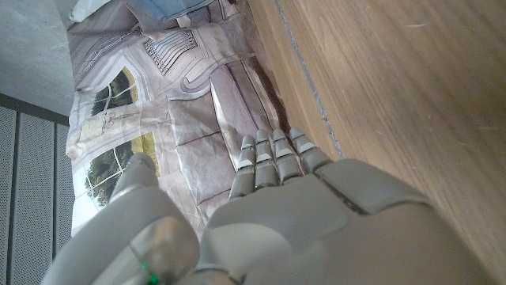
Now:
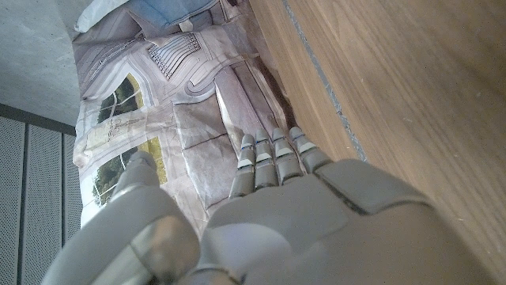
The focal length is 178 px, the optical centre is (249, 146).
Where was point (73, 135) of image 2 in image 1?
[66, 125]
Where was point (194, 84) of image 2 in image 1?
[190, 81]
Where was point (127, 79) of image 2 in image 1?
[123, 72]
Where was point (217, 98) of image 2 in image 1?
[212, 96]
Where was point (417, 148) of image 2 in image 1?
[385, 158]
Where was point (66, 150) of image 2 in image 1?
[59, 139]
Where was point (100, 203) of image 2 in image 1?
[93, 196]
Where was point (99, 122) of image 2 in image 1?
[93, 114]
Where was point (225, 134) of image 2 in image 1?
[219, 132]
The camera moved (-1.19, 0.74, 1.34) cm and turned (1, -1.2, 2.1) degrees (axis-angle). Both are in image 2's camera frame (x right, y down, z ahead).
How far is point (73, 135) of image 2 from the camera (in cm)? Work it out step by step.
Same point in image 1: (66, 125)
Lens distortion: small
With the camera's turn undone = (66, 125) rotated by (-1, 1.2, -2.1) degrees = (73, 135)
Disparity in x = 73 − 73 = 0 px, too small to triangulate
Estimated depth ≈ 132.1 cm
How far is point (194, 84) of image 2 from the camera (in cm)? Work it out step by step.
Same point in image 1: (190, 81)
Lens distortion: small
With the camera's turn undone = (190, 81) rotated by (-1, 1.2, -2.1) degrees = (192, 87)
Disparity in y = 87 − 84 = 3 px, too small to triangulate
Estimated depth ≈ 63.8 cm
